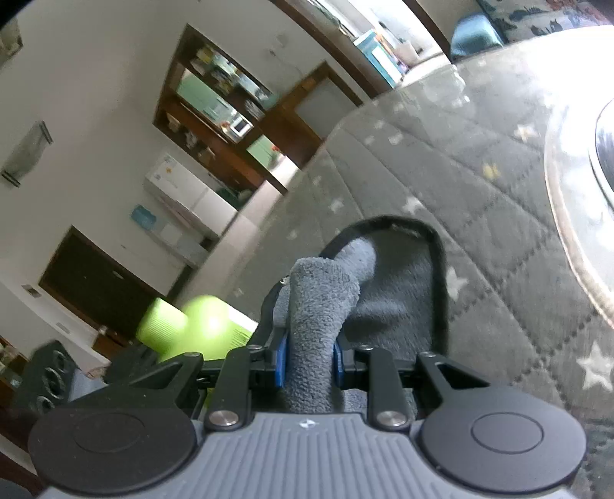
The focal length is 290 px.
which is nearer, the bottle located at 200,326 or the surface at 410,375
surface at 410,375

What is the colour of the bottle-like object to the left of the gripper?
Bright yellow-green

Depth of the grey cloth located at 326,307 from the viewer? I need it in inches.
4.5

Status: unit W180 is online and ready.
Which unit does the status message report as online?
W180

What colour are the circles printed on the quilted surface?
The printed shapes are stars, mostly white.

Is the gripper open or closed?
The gripper is closed on a piece of fabric.

